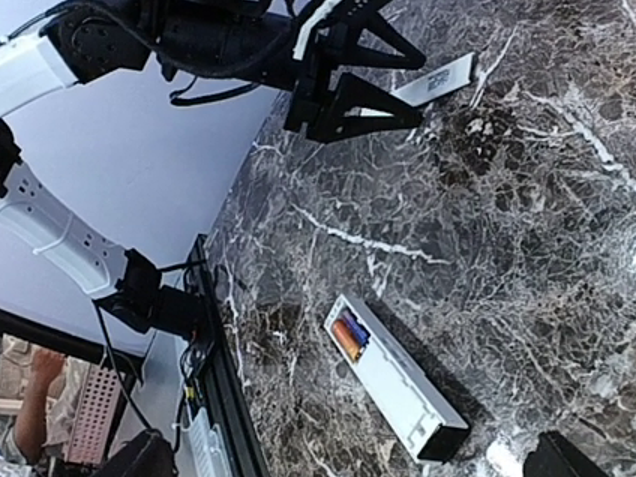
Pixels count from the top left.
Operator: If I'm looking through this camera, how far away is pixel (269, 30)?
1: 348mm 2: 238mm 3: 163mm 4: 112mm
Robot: 1
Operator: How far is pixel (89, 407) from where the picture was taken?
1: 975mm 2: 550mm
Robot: 1
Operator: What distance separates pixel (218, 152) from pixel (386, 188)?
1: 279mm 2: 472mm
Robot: 2
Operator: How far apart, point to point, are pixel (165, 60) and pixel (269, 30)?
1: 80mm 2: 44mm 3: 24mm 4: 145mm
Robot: 1
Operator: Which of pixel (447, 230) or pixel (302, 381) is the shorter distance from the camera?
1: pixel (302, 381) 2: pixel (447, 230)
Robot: 2
